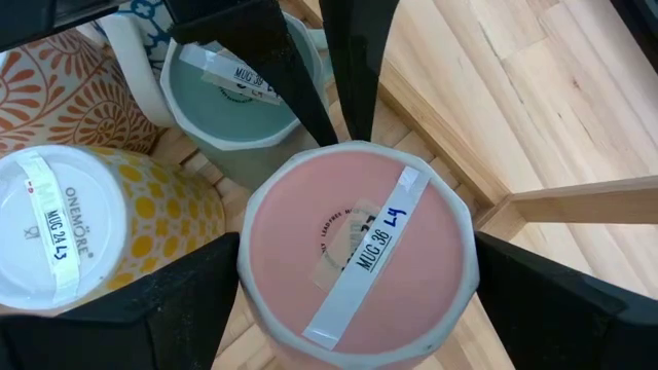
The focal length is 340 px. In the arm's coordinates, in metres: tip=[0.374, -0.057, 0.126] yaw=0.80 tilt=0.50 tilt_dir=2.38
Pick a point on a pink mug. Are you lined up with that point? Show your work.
Pink mug: at (358, 252)
Where the gripper would land: (359, 244)
Error right in the image ≈ -0.001 m
Error up in the image ≈ -0.003 m
Image right, in the arm's axes = (cos(yaw), sin(yaw)) = (cos(0.80), sin(0.80)) = (0.697, 0.717)
Image up, in the arm's axes = (-sin(yaw), cos(yaw)) = (-0.717, 0.697)
Move = error right · image right + error up · image up = -0.001 · (0.697, 0.717) + (-0.003) · (-0.717, 0.697) = (0.001, -0.003) m
Target = tip + move = (0.374, -0.057) + (0.001, -0.003) = (0.375, -0.060) m
Length of the move = √(0.001² + (-0.003)²) = 0.003 m
Lined up (within 0.02 m)? 0.003 < 0.02, so yes
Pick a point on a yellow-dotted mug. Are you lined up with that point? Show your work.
Yellow-dotted mug: at (93, 231)
Where the gripper would land: (359, 244)
Error right in the image ≈ -0.104 m
Error up in the image ≈ 0.004 m
Image right, in the arm's axes = (cos(yaw), sin(yaw)) = (cos(0.80), sin(0.80)) = (0.697, 0.717)
Image up, in the arm's axes = (-sin(yaw), cos(yaw)) = (-0.717, 0.697)
Move = error right · image right + error up · image up = -0.104 · (0.697, 0.717) + 0.004 · (-0.717, 0.697) = (-0.075, -0.072) m
Target = tip + move = (0.374, -0.057) + (-0.075, -0.072) = (0.299, -0.129) m
Length of the move = √((-0.075)² + (-0.072)²) = 0.104 m
Lined up (within 0.02 m)? 0.104 ≥ 0.02, so no
